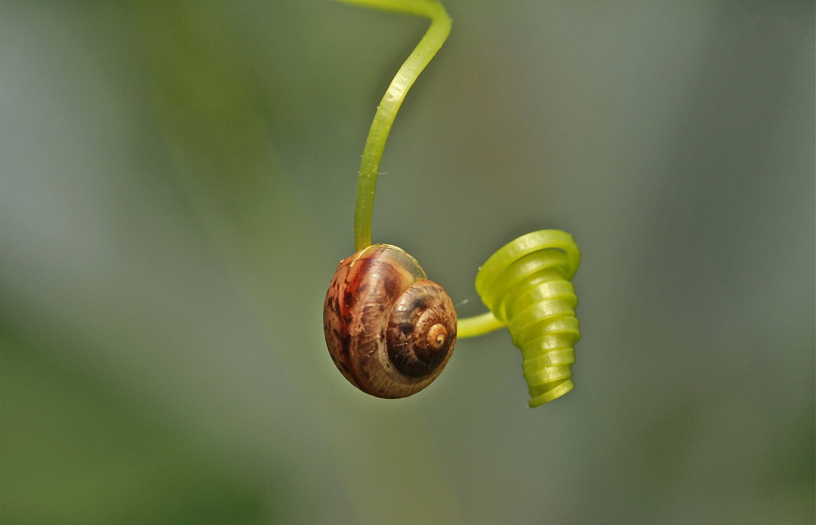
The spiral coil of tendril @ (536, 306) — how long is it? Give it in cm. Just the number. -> 1.5
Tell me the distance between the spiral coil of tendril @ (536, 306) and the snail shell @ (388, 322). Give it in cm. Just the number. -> 1.3
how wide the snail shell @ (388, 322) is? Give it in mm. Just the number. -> 13
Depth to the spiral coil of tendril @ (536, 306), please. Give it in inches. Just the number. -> 3.1
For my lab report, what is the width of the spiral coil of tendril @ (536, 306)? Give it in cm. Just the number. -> 0.7
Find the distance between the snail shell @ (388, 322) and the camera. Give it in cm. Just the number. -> 7.5
